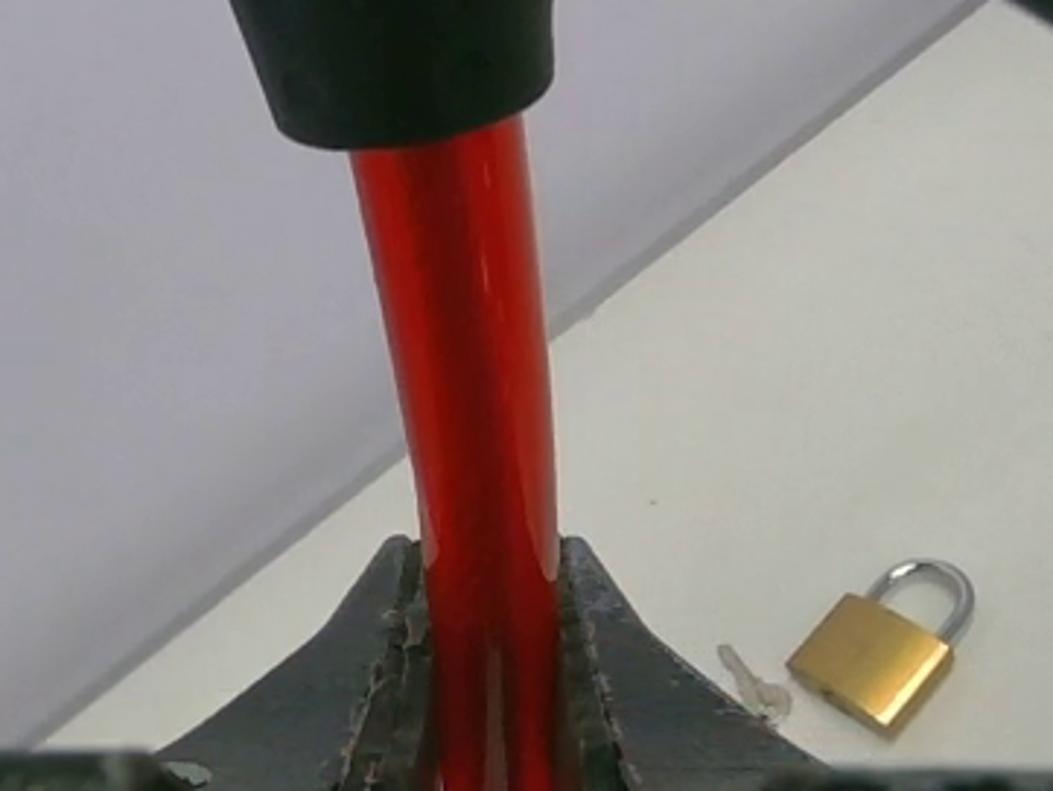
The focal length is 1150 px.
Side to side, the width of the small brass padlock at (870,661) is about 5 cm.
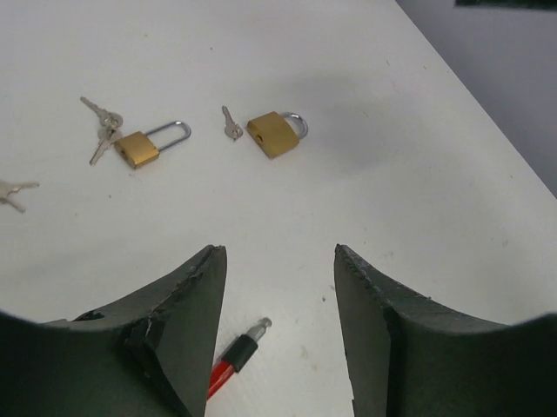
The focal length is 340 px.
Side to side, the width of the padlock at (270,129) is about 5 cm.
